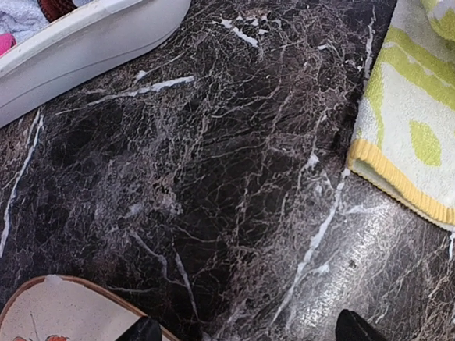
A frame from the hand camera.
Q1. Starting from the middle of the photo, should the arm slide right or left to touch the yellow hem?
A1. Right.

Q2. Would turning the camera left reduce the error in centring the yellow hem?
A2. No.

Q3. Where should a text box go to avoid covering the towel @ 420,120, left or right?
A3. Left.

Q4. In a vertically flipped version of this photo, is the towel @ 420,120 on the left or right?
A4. Right.

